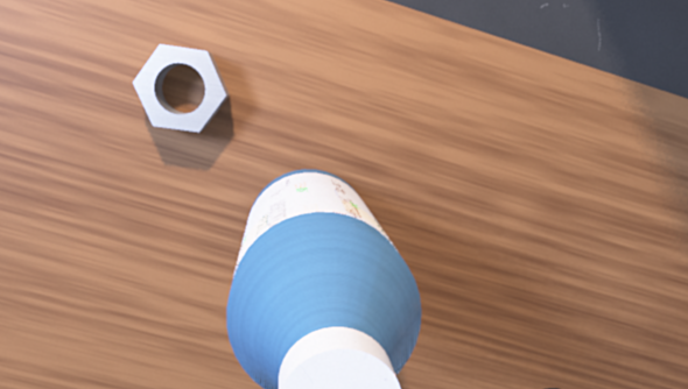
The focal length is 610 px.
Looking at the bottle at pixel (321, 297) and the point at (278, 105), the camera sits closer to the bottle at pixel (321, 297).
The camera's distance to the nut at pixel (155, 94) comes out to 28.9 centimeters.
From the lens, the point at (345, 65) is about 31.4 centimeters away.
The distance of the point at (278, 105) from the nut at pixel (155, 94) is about 6.2 centimeters.
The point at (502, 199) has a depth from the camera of 33.5 centimeters.
